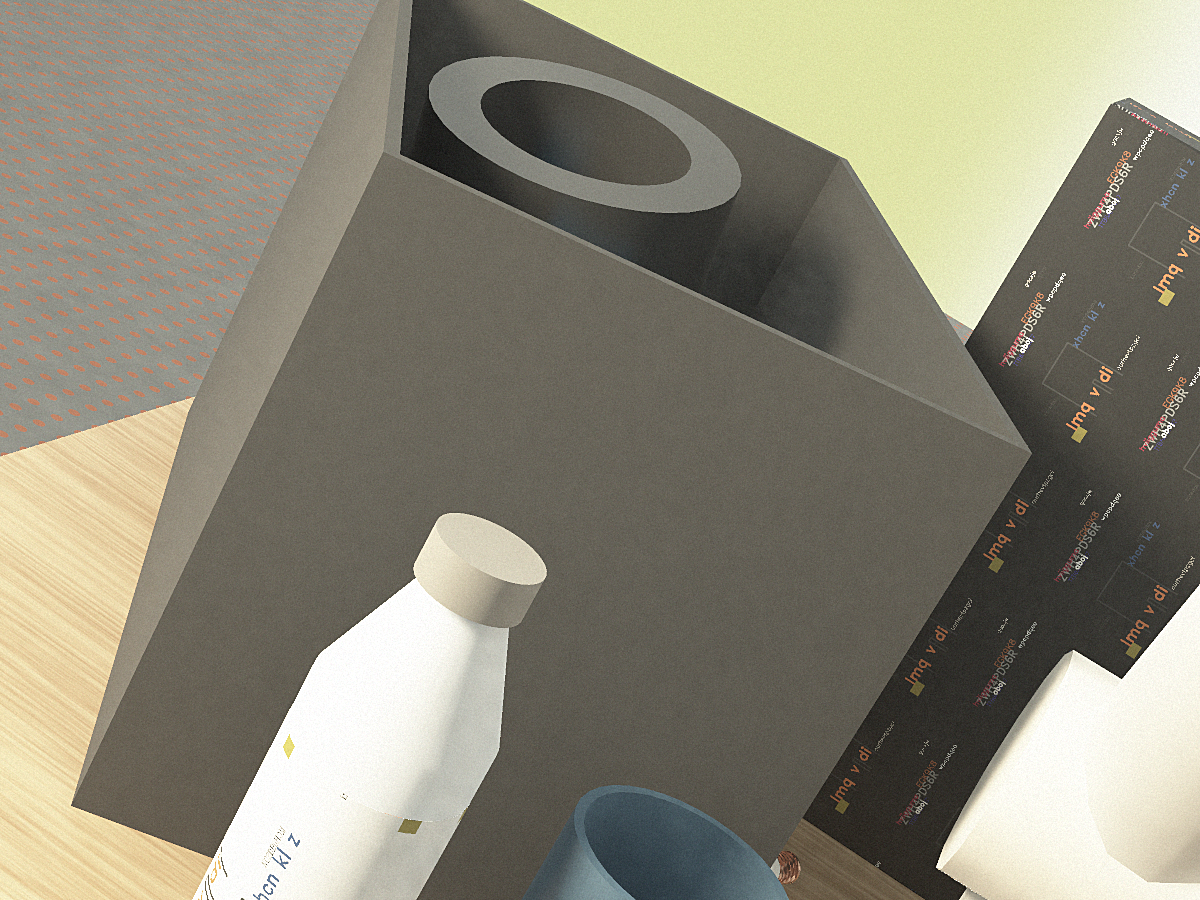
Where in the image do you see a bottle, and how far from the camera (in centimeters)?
[387,733], 50.1 centimeters

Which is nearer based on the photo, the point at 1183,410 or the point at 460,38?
the point at 1183,410

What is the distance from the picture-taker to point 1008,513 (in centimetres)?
77.8

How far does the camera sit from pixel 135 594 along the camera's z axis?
727 millimetres

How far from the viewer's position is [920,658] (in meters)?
0.80

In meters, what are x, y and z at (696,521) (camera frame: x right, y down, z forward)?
(0.027, 0.020, 0.589)

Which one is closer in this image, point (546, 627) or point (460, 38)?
point (546, 627)

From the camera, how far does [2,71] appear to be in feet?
11.02

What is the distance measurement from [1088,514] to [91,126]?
9.188ft

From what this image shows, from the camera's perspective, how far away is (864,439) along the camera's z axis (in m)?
0.58

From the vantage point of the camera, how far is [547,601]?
0.60m

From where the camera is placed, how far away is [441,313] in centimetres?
55.9

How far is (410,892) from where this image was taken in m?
0.53

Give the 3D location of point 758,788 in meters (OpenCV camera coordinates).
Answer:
(0.048, 0.102, 0.627)

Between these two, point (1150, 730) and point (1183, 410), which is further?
point (1183, 410)

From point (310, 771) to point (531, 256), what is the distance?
147 millimetres

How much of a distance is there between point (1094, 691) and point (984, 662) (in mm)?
163

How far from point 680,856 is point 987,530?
0.793 feet
